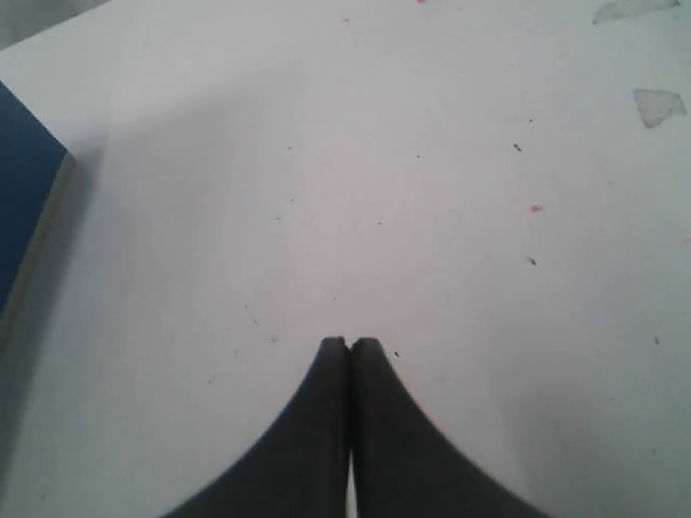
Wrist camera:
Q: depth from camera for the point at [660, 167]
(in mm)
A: 251mm
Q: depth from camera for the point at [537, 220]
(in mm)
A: 254mm
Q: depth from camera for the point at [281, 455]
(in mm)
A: 72mm
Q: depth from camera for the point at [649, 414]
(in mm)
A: 190mm
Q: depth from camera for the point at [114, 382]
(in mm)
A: 277mm
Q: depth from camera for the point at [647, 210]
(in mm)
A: 239mm
